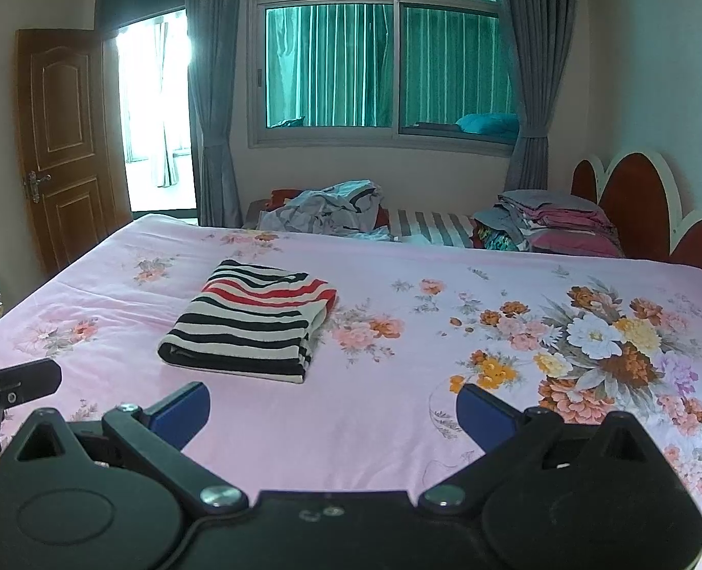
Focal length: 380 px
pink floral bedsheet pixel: (395, 277)
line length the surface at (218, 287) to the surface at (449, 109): 7 feet
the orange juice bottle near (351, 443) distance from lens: not in view
